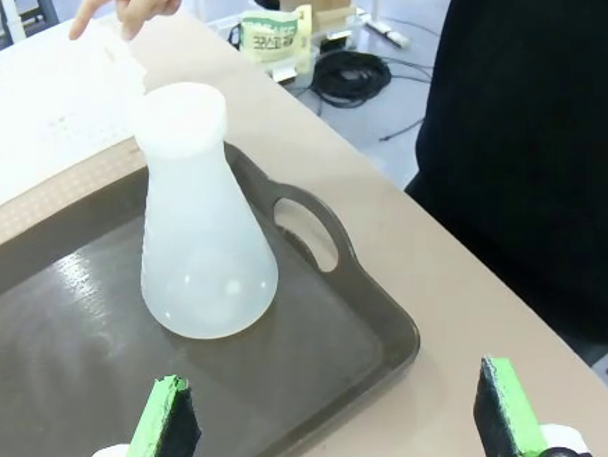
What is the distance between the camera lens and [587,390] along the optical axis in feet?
1.10

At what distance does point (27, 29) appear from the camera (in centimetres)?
231.4

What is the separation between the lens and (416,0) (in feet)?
8.63

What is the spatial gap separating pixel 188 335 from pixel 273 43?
5.371 feet

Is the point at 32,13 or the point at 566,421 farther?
the point at 32,13

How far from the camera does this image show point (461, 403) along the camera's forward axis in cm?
33.4

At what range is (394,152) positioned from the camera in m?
1.77

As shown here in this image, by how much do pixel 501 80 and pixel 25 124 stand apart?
1.703 feet

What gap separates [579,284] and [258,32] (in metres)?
1.58

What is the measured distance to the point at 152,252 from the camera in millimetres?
317

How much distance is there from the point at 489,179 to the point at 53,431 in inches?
17.02

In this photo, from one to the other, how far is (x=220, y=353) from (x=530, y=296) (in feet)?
1.09

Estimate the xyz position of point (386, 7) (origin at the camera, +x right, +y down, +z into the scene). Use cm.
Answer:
(43.2, -120.4, 255.0)

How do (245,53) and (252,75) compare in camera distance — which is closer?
(252,75)

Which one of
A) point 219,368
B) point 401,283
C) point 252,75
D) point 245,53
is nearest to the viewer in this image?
point 219,368

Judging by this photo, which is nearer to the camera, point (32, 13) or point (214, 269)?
point (214, 269)

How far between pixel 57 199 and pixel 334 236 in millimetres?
277

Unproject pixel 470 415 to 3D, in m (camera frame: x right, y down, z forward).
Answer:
(0.118, 0.131, 0.327)

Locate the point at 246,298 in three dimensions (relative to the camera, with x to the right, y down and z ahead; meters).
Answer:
(-0.040, 0.048, 0.345)

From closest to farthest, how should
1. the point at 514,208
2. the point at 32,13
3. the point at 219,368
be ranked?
the point at 219,368 → the point at 514,208 → the point at 32,13

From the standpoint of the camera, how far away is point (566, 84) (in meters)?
0.35

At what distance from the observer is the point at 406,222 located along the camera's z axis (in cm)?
44.2

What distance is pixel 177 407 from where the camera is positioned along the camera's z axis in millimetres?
119
